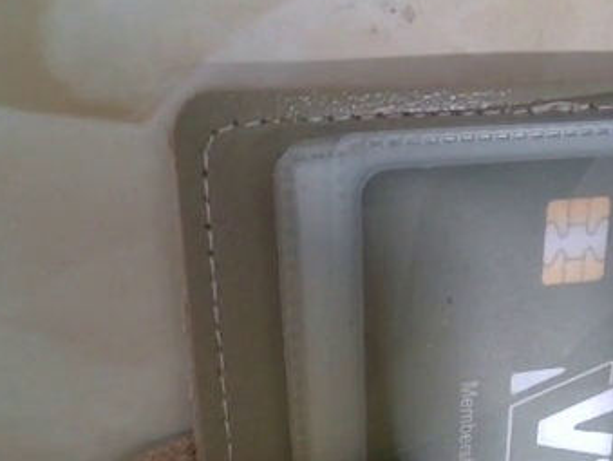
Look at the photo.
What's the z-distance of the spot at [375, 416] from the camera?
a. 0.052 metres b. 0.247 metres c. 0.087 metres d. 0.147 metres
c. 0.087 metres

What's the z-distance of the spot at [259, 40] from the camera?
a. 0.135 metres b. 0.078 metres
b. 0.078 metres

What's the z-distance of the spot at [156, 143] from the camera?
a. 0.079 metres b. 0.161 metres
a. 0.079 metres

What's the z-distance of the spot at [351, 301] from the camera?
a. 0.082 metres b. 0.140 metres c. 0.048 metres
a. 0.082 metres

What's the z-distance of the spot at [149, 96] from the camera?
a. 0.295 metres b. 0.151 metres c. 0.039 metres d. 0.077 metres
d. 0.077 metres

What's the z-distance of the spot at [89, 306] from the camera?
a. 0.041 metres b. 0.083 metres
b. 0.083 metres

